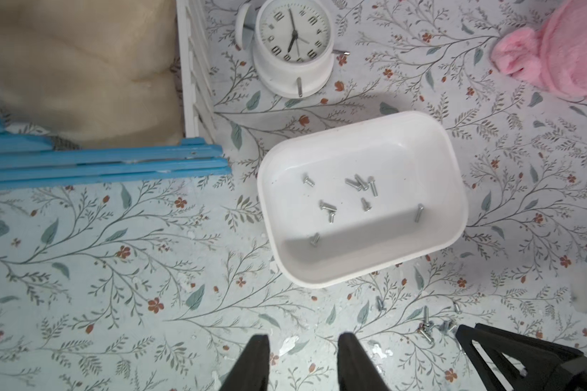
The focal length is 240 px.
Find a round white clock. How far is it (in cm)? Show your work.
Position in the image: (292, 27)
Endpoints: (252, 49), (332, 49)
Size in the image = 332 - 252 = 80 px
True size ≈ 10.1 cm
Depth = focal length · true size / size in the image = 240 · 10.1 / 80 = 30.3 cm
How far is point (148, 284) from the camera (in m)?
0.305
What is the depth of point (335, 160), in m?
0.338
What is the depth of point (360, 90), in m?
0.353
